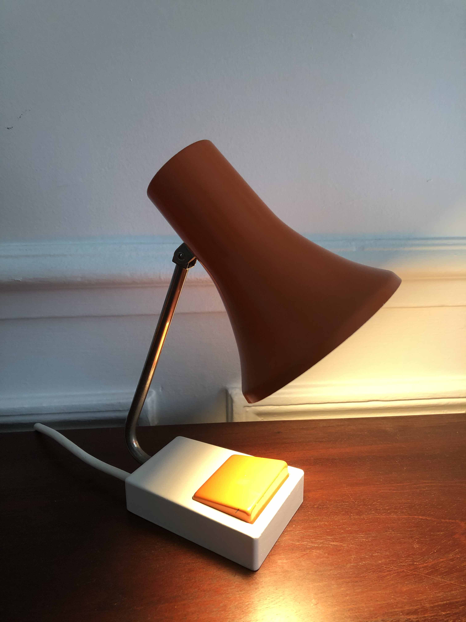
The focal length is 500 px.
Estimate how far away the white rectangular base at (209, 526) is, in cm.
40.0
